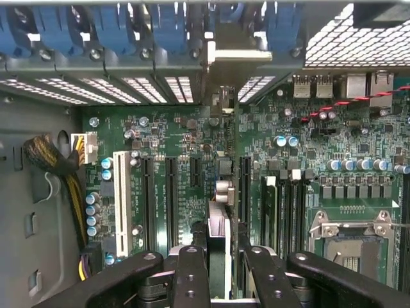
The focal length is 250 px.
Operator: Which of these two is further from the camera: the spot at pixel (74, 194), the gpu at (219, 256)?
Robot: The spot at pixel (74, 194)
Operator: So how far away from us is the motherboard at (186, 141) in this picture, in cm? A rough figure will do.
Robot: 21 centimeters
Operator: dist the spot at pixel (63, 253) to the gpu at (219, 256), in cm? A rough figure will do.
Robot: 14 centimeters
